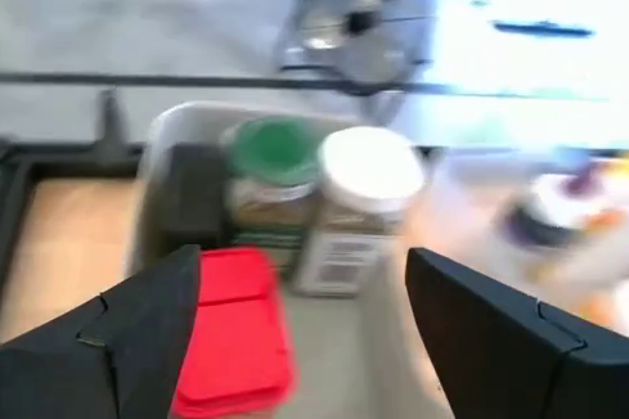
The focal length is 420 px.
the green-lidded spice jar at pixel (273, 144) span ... 7.7 cm
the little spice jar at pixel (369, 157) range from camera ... 19.7 cm
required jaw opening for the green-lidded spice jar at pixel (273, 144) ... 4.2 cm
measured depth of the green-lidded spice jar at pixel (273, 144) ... 19.9 cm
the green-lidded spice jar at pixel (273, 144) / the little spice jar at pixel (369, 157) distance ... 4.6 cm
